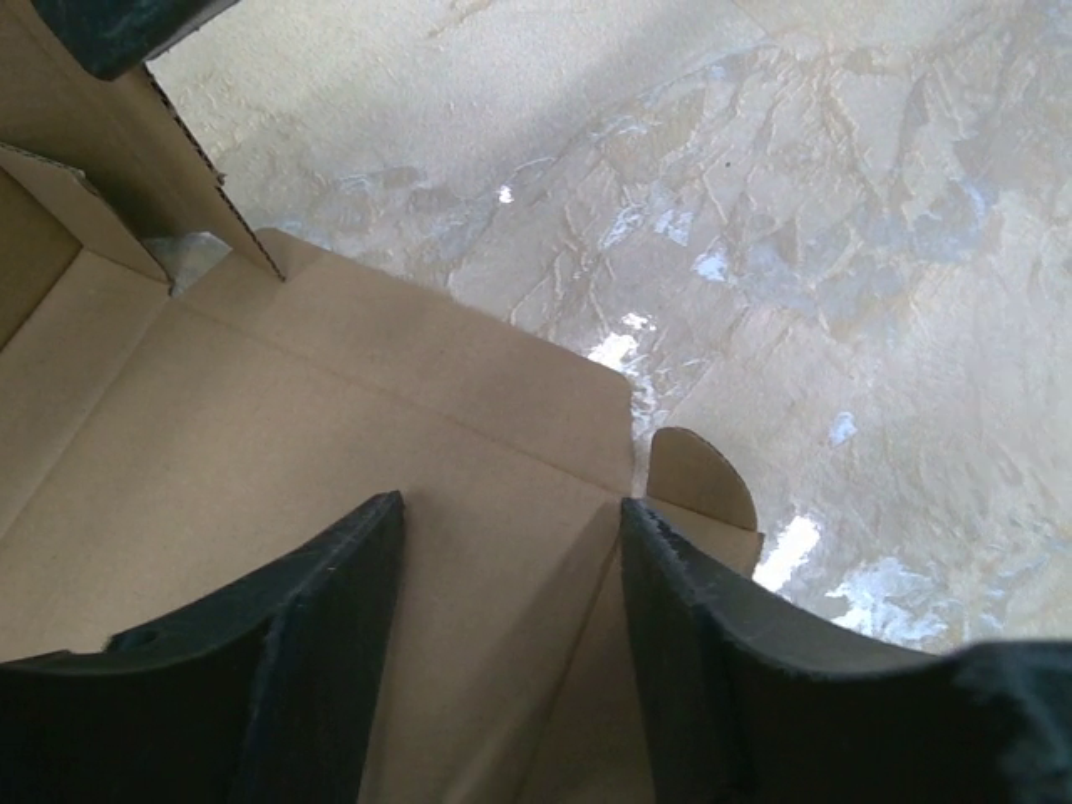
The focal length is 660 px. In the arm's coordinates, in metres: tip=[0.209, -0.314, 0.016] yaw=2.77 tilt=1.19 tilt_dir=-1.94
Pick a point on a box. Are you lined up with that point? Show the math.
Box: pixel (335, 419)
Going straight down, the gripper lands at: (512, 520)
Gap right in the picture ≈ -0.044 m
Gap up in the picture ≈ 0.025 m
Picture right, in the arm's axes = (cos(yaw), sin(yaw)) = (cos(2.77), sin(2.77)) = (-0.932, 0.363)
Picture up, in the arm's axes = (-sin(yaw), cos(yaw)) = (-0.363, -0.932)
Move = gap right × picture right + gap up × picture up = -0.044 × (-0.932, 0.363) + 0.025 × (-0.363, -0.932) = (0.032, -0.039) m
New position = tip + move = (0.209, -0.314) + (0.032, -0.039) = (0.241, -0.353) m
Length of the move = √(0.032² + (-0.039)²) = 0.050 m
Lined up (within 0.02 m)? 0.050 ≥ 0.02, so no
